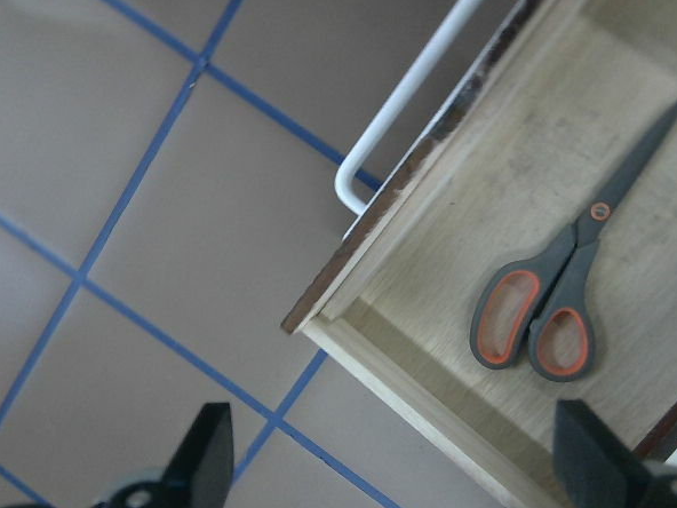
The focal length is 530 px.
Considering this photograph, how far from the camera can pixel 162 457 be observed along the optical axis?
53.0cm

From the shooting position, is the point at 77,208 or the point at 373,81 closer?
the point at 373,81

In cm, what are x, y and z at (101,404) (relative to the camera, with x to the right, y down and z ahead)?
(-24.1, 15.3, 54.0)

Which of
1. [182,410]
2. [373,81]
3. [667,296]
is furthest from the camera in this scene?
[182,410]

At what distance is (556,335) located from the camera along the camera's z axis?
1.194 feet

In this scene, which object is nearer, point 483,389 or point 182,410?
point 483,389

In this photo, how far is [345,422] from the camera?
0.496 m

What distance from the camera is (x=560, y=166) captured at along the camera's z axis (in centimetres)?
36.3

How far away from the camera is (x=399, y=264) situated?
1.294ft

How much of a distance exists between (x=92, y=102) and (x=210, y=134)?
0.127 m

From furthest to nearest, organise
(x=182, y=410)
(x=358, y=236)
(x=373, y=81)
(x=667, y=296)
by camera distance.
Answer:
(x=182, y=410)
(x=373, y=81)
(x=667, y=296)
(x=358, y=236)

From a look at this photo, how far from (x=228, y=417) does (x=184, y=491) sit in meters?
0.032

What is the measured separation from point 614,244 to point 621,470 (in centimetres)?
28.2

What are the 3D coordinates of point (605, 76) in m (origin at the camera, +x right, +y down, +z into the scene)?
(0.180, -0.120, 0.354)

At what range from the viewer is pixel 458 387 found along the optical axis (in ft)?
1.279

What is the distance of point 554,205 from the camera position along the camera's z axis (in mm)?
364

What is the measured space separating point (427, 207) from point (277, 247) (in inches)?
6.74

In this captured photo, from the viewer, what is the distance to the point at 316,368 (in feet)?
1.636

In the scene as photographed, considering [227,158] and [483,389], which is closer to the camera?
[483,389]

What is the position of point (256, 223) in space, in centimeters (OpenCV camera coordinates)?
(-7.7, -2.9, 50.3)

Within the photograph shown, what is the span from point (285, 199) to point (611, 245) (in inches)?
10.97

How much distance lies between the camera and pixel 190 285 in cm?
51.7

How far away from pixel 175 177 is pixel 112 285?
12.6cm
